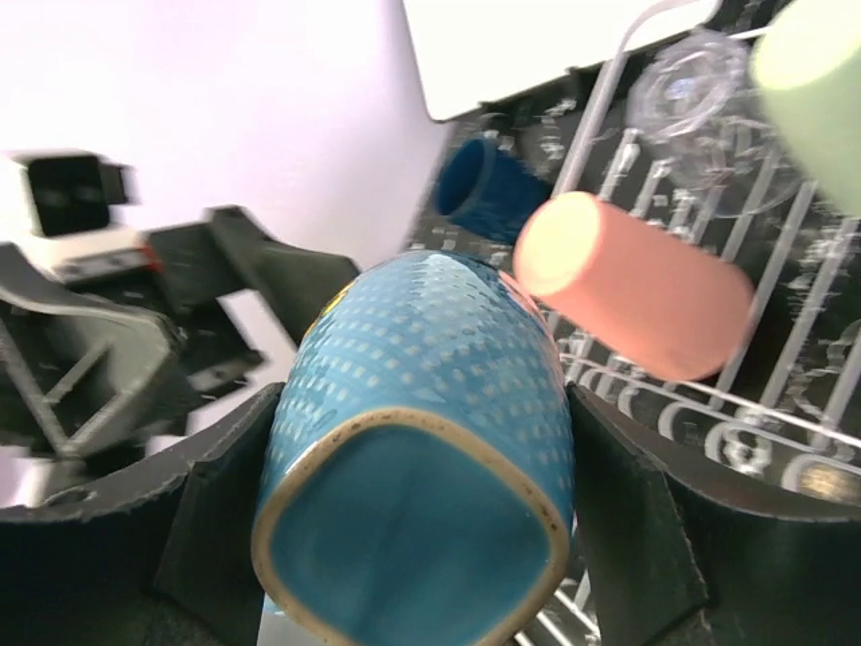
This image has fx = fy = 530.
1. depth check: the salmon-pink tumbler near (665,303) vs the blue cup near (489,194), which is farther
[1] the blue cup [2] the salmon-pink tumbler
1
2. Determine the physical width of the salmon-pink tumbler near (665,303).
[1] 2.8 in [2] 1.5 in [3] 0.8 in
1
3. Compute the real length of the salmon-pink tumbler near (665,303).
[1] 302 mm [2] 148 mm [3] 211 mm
2
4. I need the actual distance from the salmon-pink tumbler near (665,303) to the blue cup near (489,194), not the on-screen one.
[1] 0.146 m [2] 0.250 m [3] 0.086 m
2
